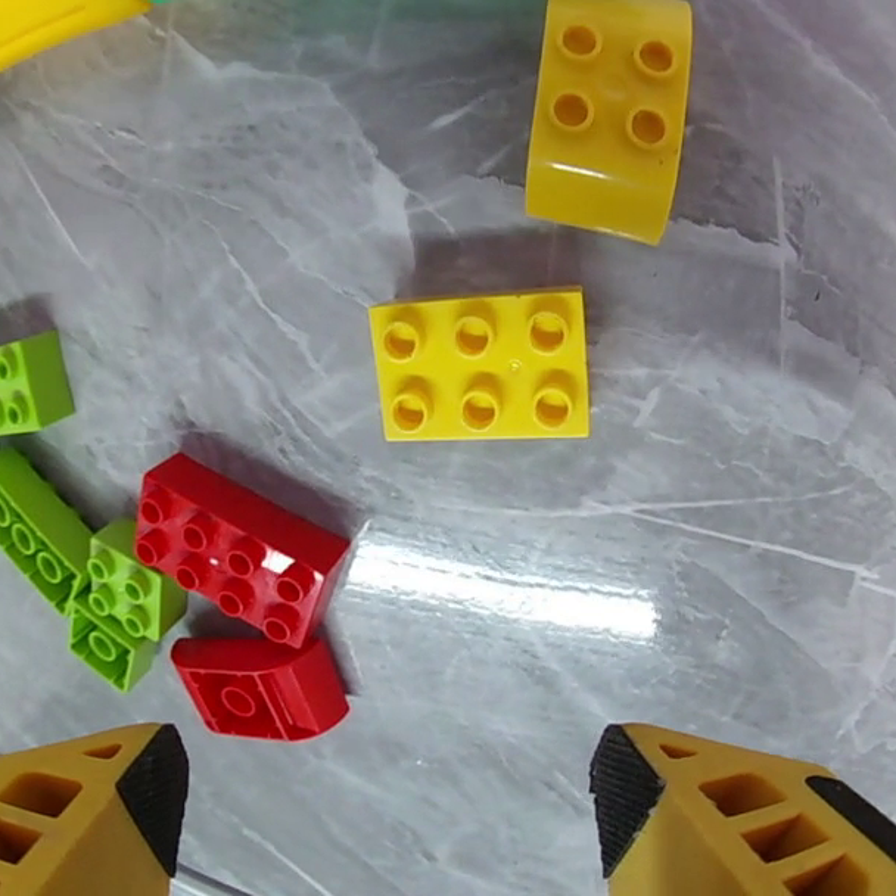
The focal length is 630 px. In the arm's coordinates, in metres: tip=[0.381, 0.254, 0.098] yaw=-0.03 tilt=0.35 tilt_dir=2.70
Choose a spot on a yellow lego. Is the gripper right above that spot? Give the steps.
Yellow lego: at (616, 61)
Where the gripper would land: (497, 528)
Error right in the picture: about 0.027 m
Error up in the picture: about 0.117 m
Picture right, in the arm's axes = (cos(yaw), sin(yaw)) = (cos(-0.03), sin(-0.03)) = (1.000, -0.030)
Picture up, in the arm's axes = (-sin(yaw), cos(yaw)) = (0.030, 1.000)
Move = error right * picture right + error up * picture up = 0.027 * (1.000, -0.030) + 0.117 * (0.030, 1.000) = (0.031, 0.116) m
Target = tip + move = (0.381, 0.254) + (0.031, 0.116) = (0.412, 0.370) m
Length of the move = sqrt(0.031^2 + 0.116^2) = 0.120 m
Lined up (within 0.02 m)? 0.120 >= 0.02, so no
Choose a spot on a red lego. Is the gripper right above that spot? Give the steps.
Red lego: at (230, 546)
Where the gripper would land: (497, 528)
Error right in the picture: about -0.073 m
Error up in the picture: about -0.007 m
Picture right, in the arm's axes = (cos(yaw), sin(yaw)) = (cos(-0.03), sin(-0.03)) = (1.000, -0.030)
Picture up, in the arm's axes = (-sin(yaw), cos(yaw)) = (0.030, 1.000)
Move = error right * picture right + error up * picture up = -0.073 * (1.000, -0.030) + (-0.007) * (0.030, 1.000) = (-0.073, -0.005) m
Target = tip + move = (0.381, 0.254) + (-0.073, -0.005) = (0.308, 0.249) m
Length of the move = sqrt((-0.073)^2 + (-0.005)^2) = 0.073 m
Lined up (within 0.02 m)? 0.073 >= 0.02, so no
